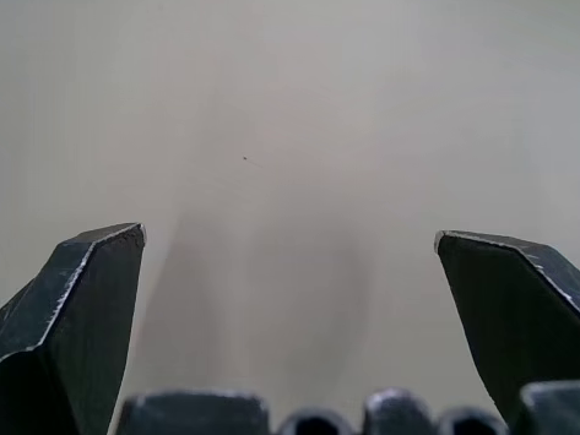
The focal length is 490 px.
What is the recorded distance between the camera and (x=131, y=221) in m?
0.127

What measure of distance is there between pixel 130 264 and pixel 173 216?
0.040 metres

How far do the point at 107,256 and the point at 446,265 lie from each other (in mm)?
66

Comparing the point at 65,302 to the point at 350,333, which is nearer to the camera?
the point at 65,302

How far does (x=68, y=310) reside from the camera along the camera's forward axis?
0.061m

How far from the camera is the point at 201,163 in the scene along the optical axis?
13.8 centimetres

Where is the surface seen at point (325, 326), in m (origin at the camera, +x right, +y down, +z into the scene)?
(0.009, 0.027, 0.119)

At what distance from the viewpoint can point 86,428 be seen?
0.065 metres

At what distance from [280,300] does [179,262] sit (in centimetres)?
2.8

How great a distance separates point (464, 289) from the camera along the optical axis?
93mm

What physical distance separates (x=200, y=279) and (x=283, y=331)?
2.5 cm

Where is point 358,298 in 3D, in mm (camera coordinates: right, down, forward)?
(17, 20, 122)

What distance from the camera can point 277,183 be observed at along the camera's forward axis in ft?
0.451

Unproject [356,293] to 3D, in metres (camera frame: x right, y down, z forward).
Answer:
(0.016, 0.019, 0.123)

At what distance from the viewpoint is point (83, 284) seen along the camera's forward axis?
67mm

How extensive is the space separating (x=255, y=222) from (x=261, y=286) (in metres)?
0.018

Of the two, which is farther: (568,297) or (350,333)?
(350,333)

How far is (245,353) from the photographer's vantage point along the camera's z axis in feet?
0.377

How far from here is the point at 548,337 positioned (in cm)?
7.0

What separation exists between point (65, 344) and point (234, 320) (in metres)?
0.061

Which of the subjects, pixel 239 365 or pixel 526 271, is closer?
pixel 526 271
